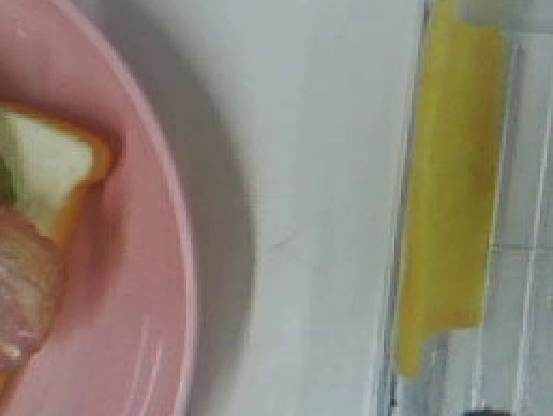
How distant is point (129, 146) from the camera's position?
0.294m

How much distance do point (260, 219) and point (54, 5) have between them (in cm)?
8.2

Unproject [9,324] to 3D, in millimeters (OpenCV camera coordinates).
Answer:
(-69, 30, 274)

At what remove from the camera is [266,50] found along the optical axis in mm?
301

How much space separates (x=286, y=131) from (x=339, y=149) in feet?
0.052

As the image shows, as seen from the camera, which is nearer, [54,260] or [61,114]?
[54,260]

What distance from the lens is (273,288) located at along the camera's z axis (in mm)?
302

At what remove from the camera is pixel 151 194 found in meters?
0.291

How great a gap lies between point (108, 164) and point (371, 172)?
7.3 centimetres

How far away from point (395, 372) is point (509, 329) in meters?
0.033

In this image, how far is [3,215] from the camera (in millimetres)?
270

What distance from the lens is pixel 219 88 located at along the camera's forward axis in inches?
11.90

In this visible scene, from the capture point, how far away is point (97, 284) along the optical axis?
0.301 meters

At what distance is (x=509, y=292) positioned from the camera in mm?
296

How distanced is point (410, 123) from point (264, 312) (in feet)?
0.218

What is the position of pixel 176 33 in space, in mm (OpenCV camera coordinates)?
(-28, -50, 303)

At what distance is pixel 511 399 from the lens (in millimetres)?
296

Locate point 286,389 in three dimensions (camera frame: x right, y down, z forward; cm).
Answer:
(0.3, 5.1, 30.3)

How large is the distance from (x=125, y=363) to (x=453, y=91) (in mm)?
116
